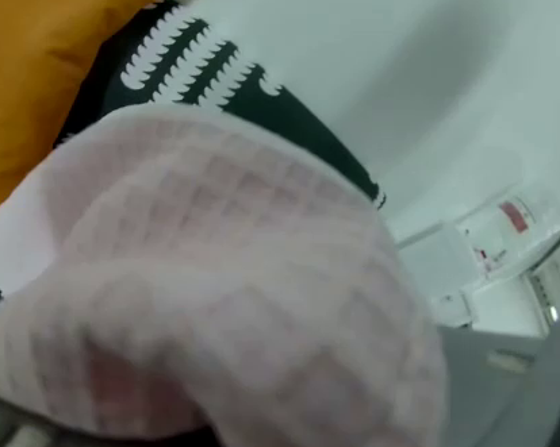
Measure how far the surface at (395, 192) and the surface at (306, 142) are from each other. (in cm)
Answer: 46.7 cm
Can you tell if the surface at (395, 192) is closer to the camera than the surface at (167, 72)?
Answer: no
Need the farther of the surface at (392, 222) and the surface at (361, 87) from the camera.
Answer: the surface at (392, 222)
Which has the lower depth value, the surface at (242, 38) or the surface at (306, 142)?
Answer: the surface at (242, 38)
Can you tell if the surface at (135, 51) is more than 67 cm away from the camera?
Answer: no
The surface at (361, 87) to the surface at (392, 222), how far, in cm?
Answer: 63.4 cm
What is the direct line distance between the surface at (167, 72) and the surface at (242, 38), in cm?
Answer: 18.5 cm
